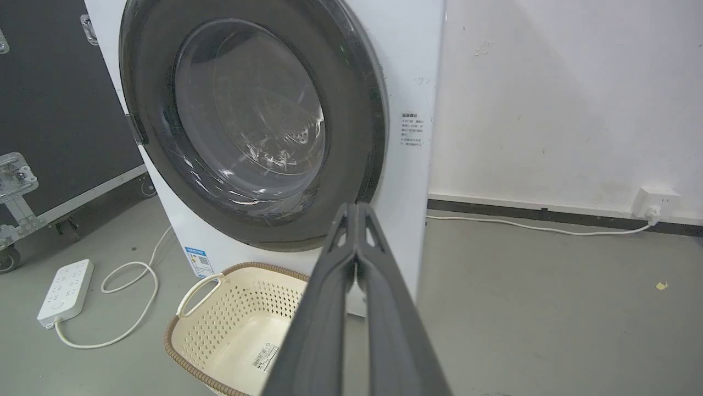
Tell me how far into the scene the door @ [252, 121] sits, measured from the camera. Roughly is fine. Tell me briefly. The estimated depth of the door @ [252, 121] from the camera is 50 cm.
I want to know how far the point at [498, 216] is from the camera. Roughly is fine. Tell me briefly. The point at [498, 216] appears at a camera distance of 96 cm.
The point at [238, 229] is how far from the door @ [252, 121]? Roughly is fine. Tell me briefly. The distance of the door @ [252, 121] from the point at [238, 229] is about 22 cm.
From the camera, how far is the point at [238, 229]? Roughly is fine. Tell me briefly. The distance from the camera to the point at [238, 229] is 55 cm.
